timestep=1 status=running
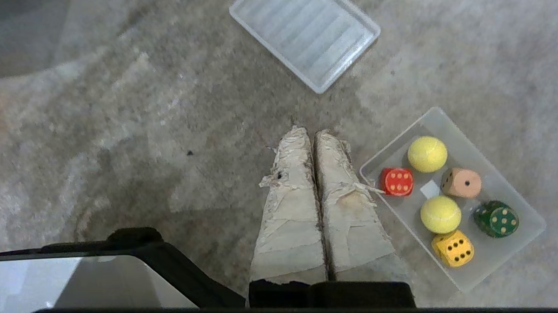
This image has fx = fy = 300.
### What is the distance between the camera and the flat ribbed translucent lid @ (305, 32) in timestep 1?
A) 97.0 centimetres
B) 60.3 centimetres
B

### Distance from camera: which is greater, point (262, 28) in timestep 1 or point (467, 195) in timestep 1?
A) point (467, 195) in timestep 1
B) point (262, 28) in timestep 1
B

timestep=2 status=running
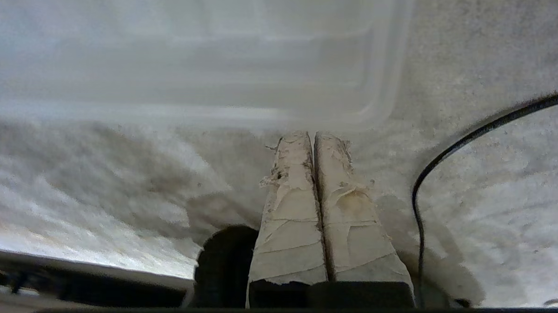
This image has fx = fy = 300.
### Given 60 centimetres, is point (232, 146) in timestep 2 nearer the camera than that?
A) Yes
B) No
A

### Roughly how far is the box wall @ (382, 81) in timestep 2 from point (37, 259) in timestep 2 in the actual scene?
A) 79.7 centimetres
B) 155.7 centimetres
B

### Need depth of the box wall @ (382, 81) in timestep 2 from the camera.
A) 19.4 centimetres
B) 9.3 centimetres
A

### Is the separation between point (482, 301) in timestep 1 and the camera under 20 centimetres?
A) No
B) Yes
A

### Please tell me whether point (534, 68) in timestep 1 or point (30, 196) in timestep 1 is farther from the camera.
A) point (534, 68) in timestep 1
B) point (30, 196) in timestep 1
B

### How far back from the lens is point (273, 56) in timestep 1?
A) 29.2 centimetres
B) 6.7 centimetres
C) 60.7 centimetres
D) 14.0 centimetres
C

